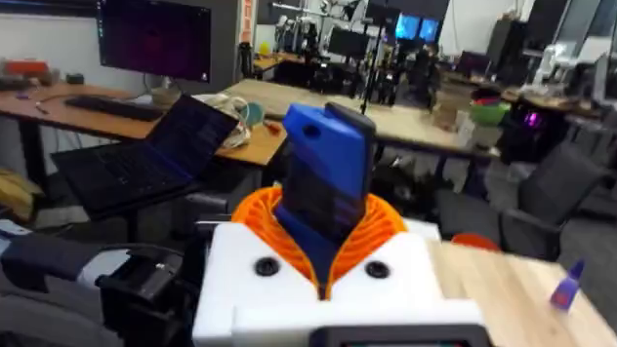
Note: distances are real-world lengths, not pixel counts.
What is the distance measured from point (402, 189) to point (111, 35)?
5.744ft

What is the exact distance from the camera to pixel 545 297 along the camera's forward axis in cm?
76.8

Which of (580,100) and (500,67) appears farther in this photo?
(500,67)

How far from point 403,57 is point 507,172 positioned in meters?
1.964

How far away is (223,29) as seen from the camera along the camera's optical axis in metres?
2.735

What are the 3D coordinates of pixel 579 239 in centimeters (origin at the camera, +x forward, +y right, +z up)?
(256.6, 196.5, -47.9)

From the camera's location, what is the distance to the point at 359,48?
355.5 centimetres

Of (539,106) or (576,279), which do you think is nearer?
(576,279)

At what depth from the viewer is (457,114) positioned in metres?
1.954

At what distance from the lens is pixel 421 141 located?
1.765m

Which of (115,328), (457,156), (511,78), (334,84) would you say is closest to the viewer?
(115,328)

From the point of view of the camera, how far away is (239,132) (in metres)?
1.441

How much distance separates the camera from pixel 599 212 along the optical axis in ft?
9.603

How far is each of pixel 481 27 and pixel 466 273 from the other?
16.736 ft

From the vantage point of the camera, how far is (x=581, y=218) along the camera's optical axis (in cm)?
289.4

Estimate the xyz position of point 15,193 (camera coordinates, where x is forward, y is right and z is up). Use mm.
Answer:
(1287, -1044, -71)

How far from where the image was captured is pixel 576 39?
4.362 metres

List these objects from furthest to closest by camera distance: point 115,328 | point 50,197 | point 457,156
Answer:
point 50,197
point 457,156
point 115,328

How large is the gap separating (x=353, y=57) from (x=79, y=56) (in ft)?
7.875

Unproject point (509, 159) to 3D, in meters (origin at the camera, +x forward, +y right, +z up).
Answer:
(3.743, 2.122, 0.151)

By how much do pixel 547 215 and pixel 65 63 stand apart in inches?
98.64

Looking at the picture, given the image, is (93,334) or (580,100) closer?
(93,334)

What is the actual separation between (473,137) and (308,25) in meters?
2.976
